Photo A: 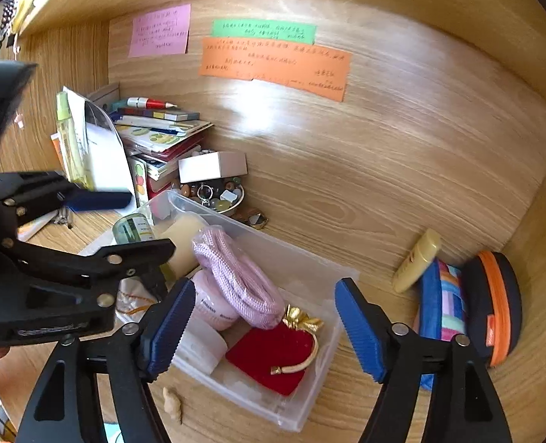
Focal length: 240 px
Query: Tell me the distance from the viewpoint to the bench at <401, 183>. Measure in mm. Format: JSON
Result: {"answer_mm": 270}
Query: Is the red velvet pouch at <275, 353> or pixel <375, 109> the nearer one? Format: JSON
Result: {"answer": "red velvet pouch at <275, 353>"}
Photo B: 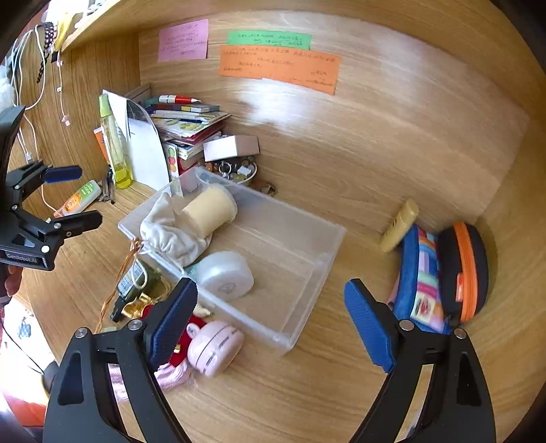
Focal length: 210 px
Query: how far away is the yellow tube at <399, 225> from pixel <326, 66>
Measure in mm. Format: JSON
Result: {"answer_mm": 262}
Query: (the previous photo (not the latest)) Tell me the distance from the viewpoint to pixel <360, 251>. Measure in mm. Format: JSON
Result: {"answer_mm": 349}
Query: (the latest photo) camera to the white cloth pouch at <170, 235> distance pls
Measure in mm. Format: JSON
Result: {"answer_mm": 233}
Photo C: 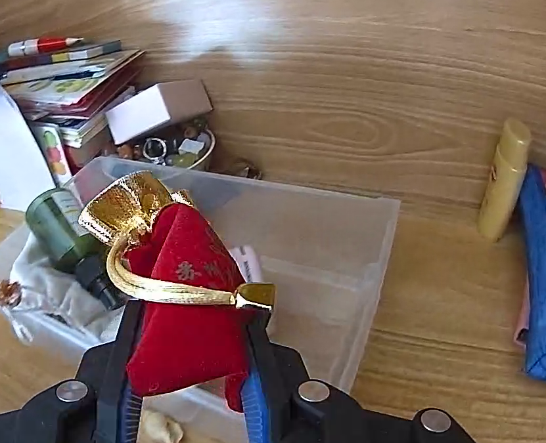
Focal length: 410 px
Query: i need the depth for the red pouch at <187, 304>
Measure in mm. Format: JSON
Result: {"answer_mm": 102}
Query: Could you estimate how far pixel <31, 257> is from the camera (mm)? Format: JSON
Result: {"answer_mm": 240}
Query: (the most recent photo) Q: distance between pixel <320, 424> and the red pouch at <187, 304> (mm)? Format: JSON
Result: {"answer_mm": 47}
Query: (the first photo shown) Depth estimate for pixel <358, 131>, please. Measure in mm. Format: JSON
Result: {"answer_mm": 259}
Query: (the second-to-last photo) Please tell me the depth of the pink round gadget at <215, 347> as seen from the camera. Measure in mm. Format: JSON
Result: {"answer_mm": 160}
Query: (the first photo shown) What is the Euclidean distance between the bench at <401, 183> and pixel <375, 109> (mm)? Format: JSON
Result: {"answer_mm": 100}
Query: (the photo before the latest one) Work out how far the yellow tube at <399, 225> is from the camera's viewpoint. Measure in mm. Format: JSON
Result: {"answer_mm": 285}
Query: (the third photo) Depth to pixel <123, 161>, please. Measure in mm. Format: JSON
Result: {"answer_mm": 322}
